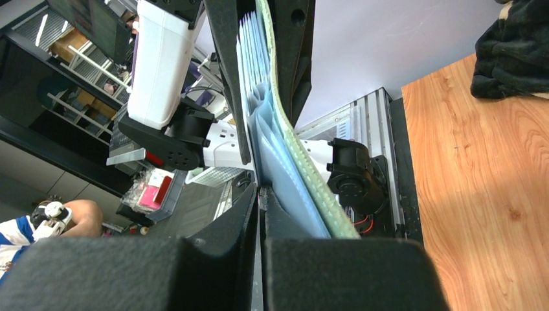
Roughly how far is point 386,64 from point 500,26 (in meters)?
0.22

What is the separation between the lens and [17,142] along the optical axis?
10.404ft

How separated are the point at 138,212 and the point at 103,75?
1.93m

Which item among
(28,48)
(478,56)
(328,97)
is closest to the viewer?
(478,56)

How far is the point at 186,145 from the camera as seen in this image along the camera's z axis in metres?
0.40

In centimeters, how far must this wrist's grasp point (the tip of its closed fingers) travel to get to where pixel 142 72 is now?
25.1

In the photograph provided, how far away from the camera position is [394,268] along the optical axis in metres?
0.03

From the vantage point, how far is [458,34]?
0.55 m

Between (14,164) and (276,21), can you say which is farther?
(14,164)

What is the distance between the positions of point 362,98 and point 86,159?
4065 mm

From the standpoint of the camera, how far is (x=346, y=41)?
0.60 meters

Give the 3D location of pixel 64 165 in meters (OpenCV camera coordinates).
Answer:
(-2.571, 0.146, 3.419)

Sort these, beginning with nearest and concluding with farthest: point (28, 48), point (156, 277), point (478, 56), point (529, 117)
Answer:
point (156, 277), point (529, 117), point (478, 56), point (28, 48)

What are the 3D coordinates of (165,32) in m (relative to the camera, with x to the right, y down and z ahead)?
(-0.107, -0.122, 0.279)

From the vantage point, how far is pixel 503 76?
0.43 m

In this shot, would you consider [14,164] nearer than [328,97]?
No

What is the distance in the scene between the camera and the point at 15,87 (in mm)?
3663

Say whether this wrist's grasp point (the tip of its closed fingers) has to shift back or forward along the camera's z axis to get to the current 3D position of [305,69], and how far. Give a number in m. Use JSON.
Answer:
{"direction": "forward", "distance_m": 0.056}

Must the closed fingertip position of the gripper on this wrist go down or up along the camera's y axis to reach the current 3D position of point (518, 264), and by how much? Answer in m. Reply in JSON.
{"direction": "down", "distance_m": 0.111}

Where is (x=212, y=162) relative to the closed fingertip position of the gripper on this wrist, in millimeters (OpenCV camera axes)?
(-84, -6, 272)

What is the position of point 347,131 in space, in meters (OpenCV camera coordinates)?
(0.183, -0.053, 0.675)

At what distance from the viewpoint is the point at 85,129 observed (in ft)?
13.68

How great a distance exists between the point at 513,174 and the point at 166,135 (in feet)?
1.59

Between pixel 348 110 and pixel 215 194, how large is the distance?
7.501ft

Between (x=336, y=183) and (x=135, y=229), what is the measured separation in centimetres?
418.2

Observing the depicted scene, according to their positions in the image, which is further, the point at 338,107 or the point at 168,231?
the point at 168,231

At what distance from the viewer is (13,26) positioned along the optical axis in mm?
3445
